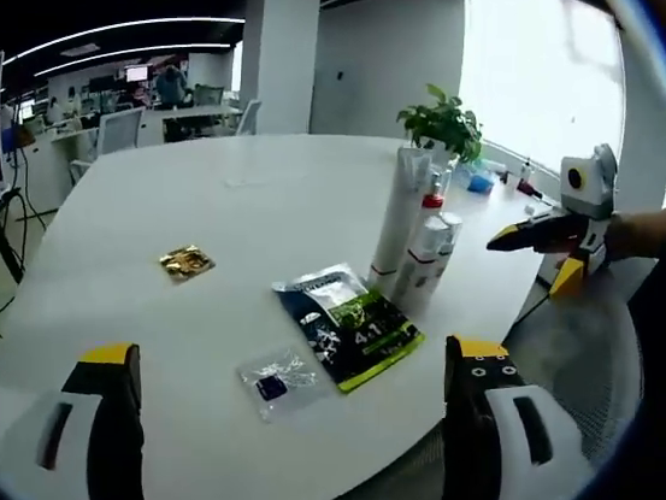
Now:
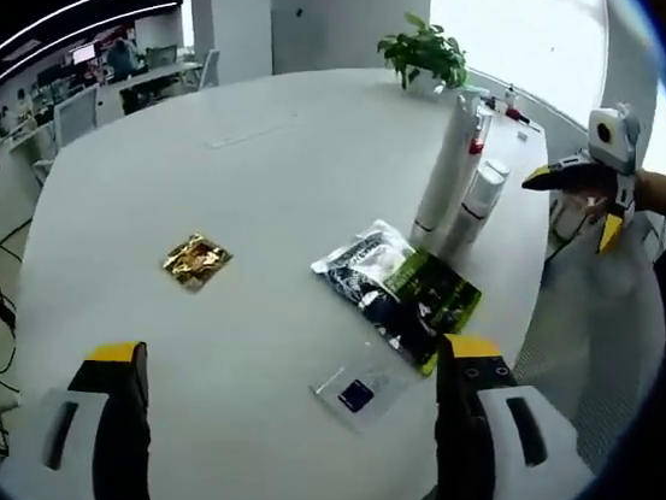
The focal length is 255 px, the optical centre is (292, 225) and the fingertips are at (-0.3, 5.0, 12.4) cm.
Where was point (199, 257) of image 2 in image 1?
[190, 261]
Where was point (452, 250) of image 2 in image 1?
[401, 292]
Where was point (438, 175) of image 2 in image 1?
[388, 224]
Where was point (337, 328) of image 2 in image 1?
[278, 335]
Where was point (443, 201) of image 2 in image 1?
[396, 249]
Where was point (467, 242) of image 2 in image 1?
[415, 286]
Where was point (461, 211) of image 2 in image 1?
[408, 256]
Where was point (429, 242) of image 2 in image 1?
[382, 285]
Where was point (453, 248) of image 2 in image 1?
[402, 291]
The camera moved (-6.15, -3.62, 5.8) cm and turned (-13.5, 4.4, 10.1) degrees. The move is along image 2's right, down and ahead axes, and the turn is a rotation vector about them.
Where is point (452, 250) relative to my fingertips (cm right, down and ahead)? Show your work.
Match in image 1: (401, 292)
Lens distortion: too large to triangulate
Depth ≈ 23.6 cm
Right of the camera ≈ 17.2 cm
Down from the camera ≈ 2.7 cm
From the fingertips = (right, down, depth) - fingertips = (17.2, 2.7, 23.6) - (-0.3, 5.0, 12.4) = (17.5, -2.3, 11.2) cm
Is that point where the fingertips would close? no
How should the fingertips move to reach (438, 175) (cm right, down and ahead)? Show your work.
Match in image 1: (388, 224)
Lens distortion: too large to triangulate
Depth ≈ 21.3 cm
Right of the camera ≈ 14.1 cm
Down from the camera ≈ -4.8 cm
From the fingertips = (right, down, depth) - fingertips = (14.1, -4.8, 21.3) - (-0.3, 5.0, 12.4) = (14.4, -9.8, 8.9) cm
Is that point where the fingertips would close? no
